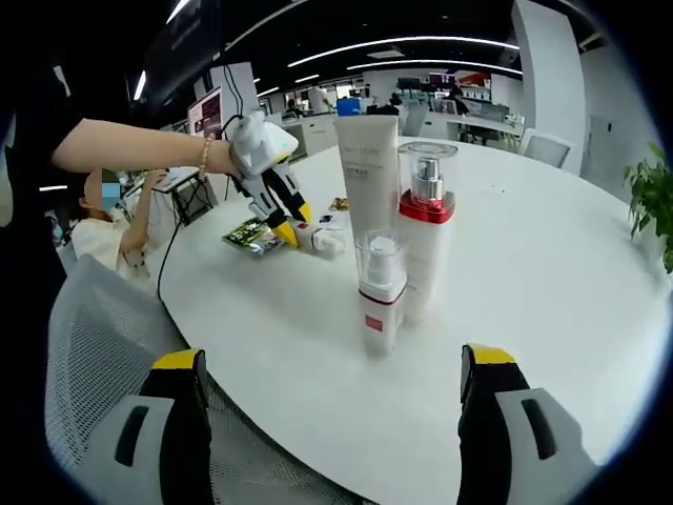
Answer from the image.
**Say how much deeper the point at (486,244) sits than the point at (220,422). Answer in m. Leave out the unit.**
0.130

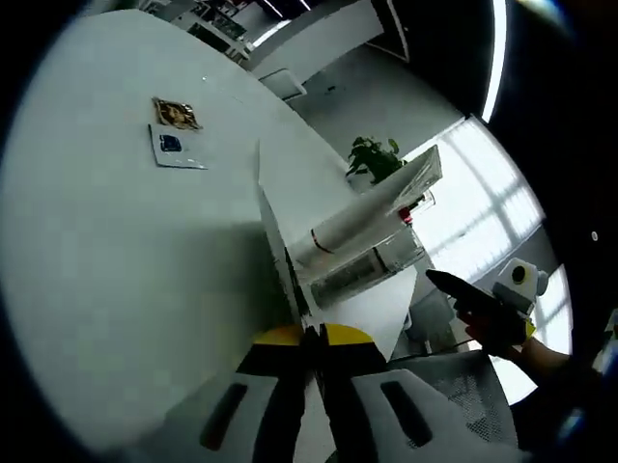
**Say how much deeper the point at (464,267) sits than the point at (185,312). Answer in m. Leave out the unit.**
1.807

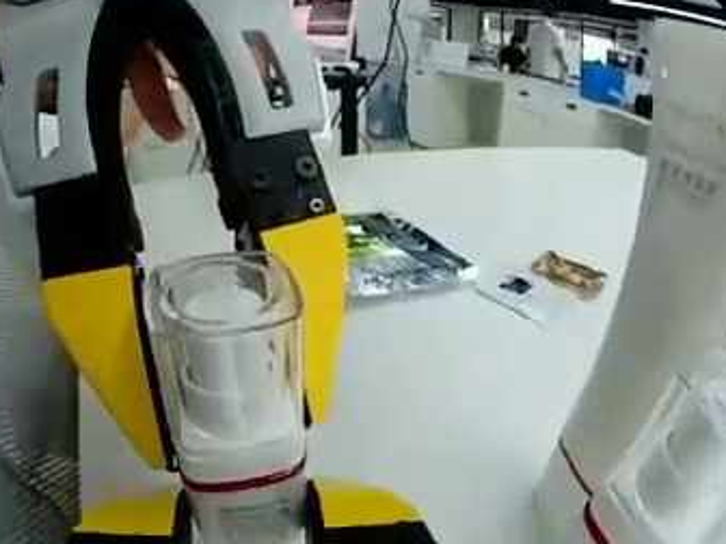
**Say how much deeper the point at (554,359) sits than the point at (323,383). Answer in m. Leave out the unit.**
0.164

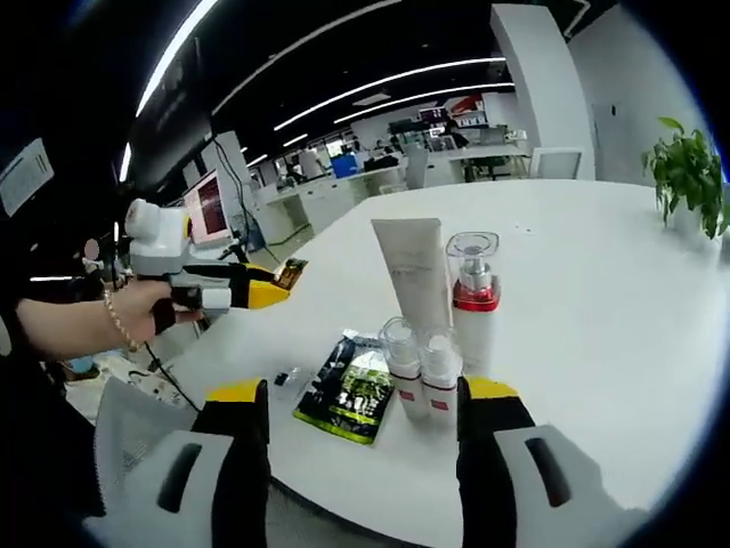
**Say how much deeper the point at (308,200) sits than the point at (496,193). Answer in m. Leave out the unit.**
2.256

